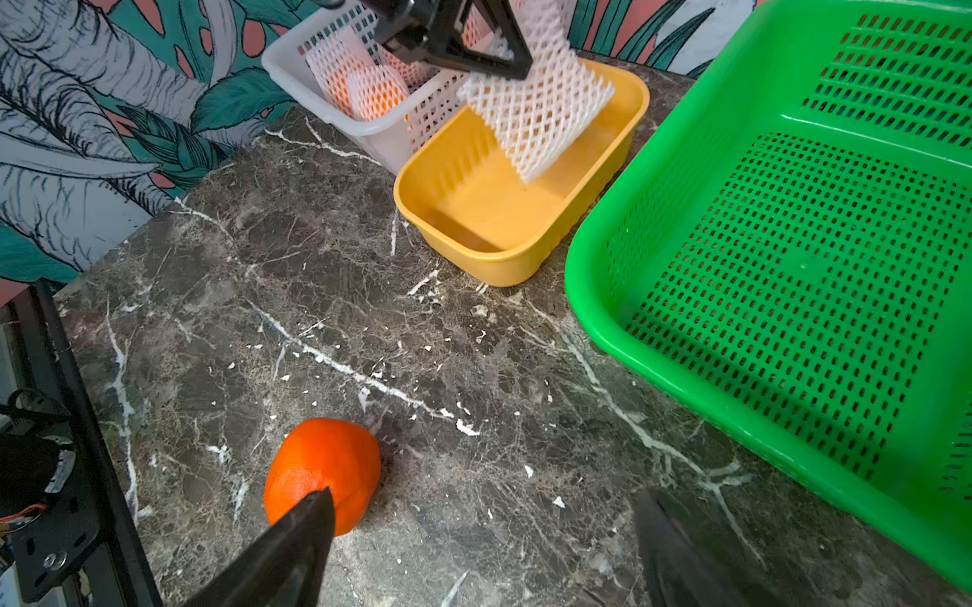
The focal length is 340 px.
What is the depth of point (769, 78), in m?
0.321
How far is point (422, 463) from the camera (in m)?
0.275
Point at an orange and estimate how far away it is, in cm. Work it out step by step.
Location: (329, 451)
Edge pixels: (271, 466), (377, 484)
Apparent size = √((377 - 271)² + (484 - 466)²) = 108 px
True size ≈ 7.0 cm
Distance = focal length · true size / apparent size = 340 · 7.0 / 108 = 22.0 cm
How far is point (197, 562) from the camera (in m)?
0.274
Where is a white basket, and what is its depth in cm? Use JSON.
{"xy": [393, 135], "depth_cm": 33.2}
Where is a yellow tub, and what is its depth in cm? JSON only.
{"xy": [494, 224], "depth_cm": 36.3}
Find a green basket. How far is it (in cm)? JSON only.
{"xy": [771, 272], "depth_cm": 28.5}
